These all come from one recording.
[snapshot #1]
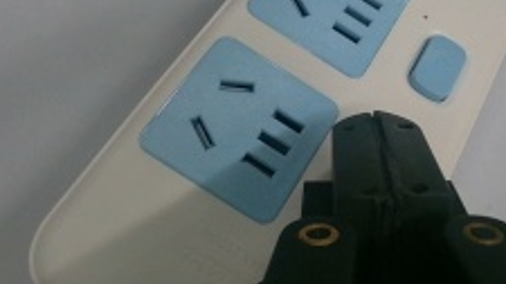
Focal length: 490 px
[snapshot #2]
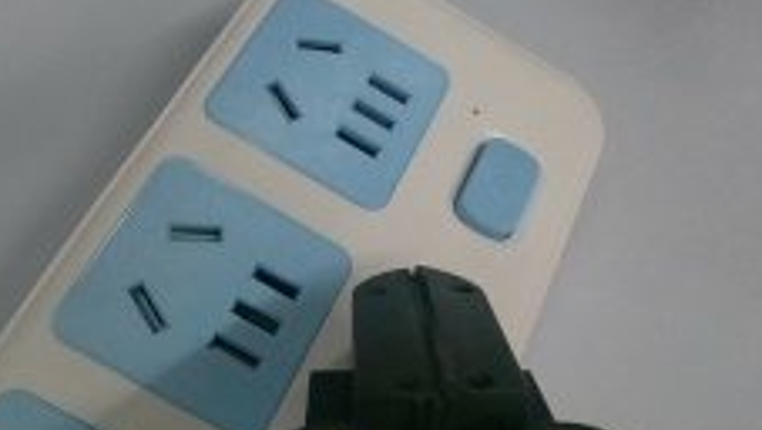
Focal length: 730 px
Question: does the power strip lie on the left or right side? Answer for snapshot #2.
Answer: left

